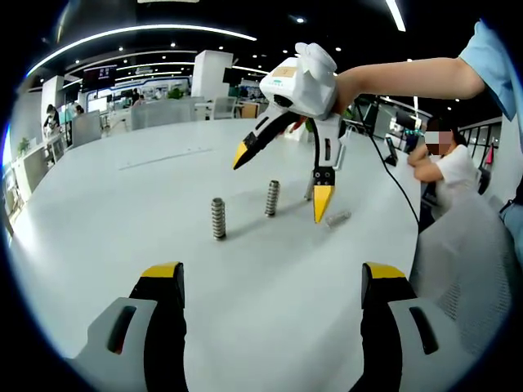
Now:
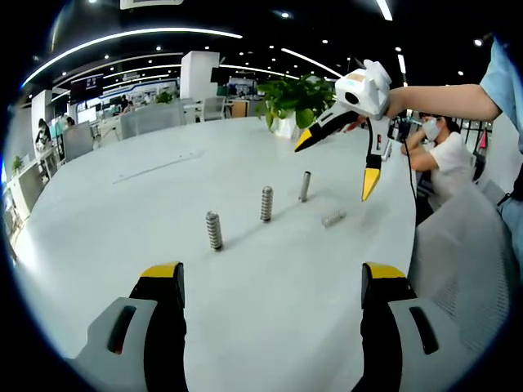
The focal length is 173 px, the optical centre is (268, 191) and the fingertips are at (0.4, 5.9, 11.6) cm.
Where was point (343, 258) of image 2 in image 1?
[345, 258]
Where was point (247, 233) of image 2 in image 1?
[251, 225]
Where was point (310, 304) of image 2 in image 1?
[310, 300]
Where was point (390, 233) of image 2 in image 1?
[392, 237]
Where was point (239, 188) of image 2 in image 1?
[245, 182]
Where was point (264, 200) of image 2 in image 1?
[270, 193]
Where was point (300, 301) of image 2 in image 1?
[300, 297]
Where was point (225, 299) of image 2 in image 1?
[225, 289]
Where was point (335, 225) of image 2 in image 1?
[339, 225]
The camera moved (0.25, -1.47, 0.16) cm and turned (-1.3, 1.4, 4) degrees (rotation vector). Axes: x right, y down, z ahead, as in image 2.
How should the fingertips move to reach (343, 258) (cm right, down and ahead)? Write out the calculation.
In image 1: (345, 258)
Lens distortion: too large to triangulate
Depth by eye: about 20.5 cm
Right of the camera: about 10.2 cm
Down from the camera: about 9.1 cm
From the fingertips = (right, down, depth) - fingertips = (10.2, 9.1, 20.5) - (0.4, 5.9, 11.6) = (9.8, 3.2, 8.9) cm
Would the fingertips close on that exact spot? no
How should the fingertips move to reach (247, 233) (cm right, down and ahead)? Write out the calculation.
In image 1: (251, 225)
Lens distortion: small
Corrected for the turn = (251, 225) rotated by (1.3, -1.4, -4) degrees = (249, 222)
Shift in y = 222 - 233 = -11 px
Pixels from centre = 222 - 191 = 31 px
Depth = (focal length * move down - pixels from centre * move ahead) / shift = (173 * (-1.47) - 31 * 0.16) / (-11) = (-254.31 - 4.96) / (-11) = -259.27 / (-11) = 23.6 cm
Right of the camera: about -2.9 cm
Down from the camera: about 5.9 cm
From the fingertips = (right, down, depth) - fingertips = (-2.9, 5.9, 23.6) - (0.4, 5.9, 11.6) = (-3.3, 0.0, 12.0) cm
Would the fingertips close on that exact spot? no
